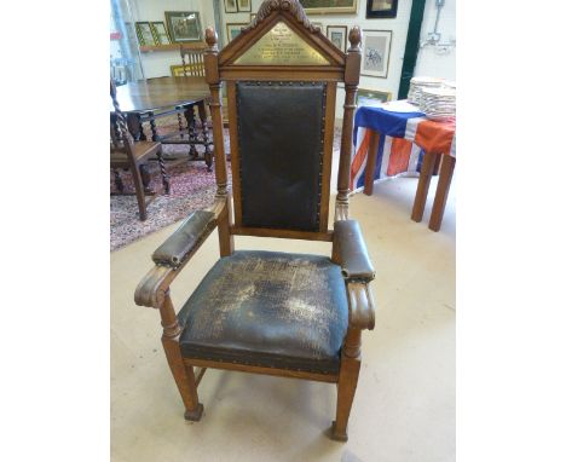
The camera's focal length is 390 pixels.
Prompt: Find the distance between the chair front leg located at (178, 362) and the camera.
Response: 126 cm

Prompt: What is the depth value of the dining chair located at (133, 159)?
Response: 247 cm

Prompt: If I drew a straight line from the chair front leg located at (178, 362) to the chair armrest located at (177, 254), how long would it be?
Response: 36 cm

